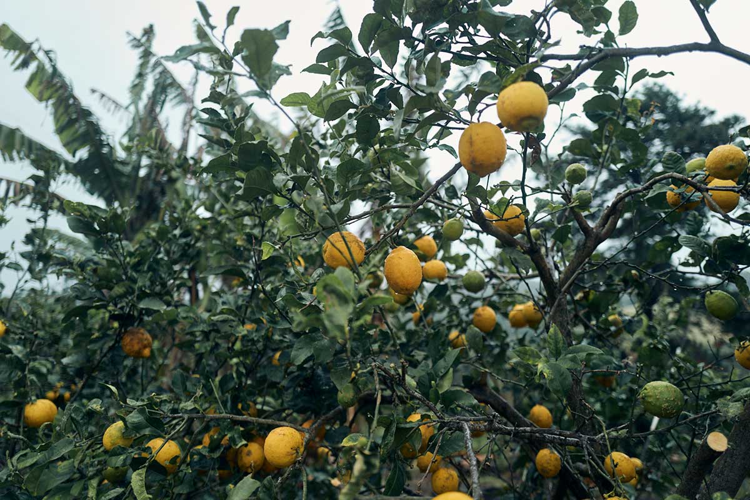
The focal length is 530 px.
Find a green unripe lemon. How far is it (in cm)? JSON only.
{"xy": [661, 399], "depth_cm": 93.4}
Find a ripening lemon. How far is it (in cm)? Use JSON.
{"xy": [482, 149], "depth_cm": 77.2}
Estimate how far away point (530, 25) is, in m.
0.803
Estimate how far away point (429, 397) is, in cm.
96.5
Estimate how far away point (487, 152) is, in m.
0.773
